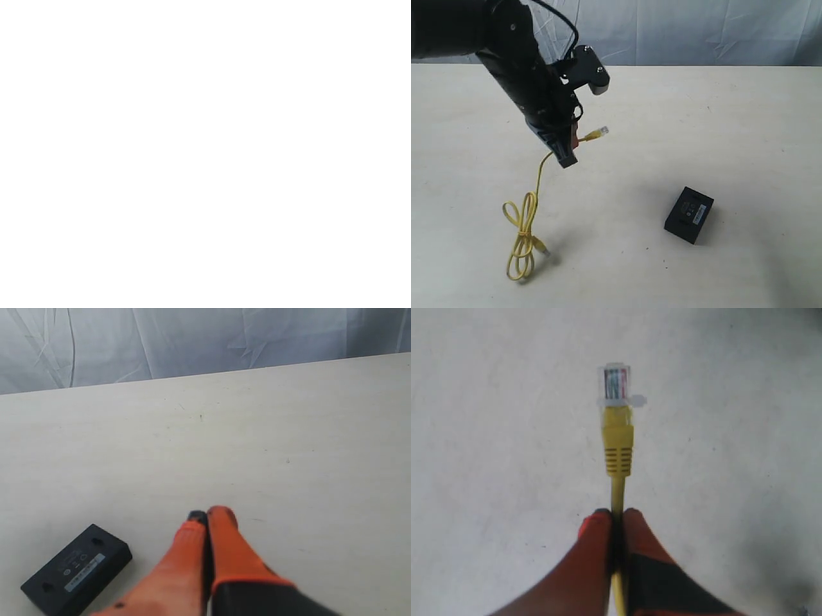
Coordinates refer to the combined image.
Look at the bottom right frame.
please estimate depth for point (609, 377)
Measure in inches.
~4.1 inches
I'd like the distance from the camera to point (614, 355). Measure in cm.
~23.3 centimetres
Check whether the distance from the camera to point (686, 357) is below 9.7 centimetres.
no
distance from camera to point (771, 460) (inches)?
~8.7 inches
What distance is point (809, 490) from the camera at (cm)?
~22.0 centimetres
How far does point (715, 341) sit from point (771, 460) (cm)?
~9.2 centimetres
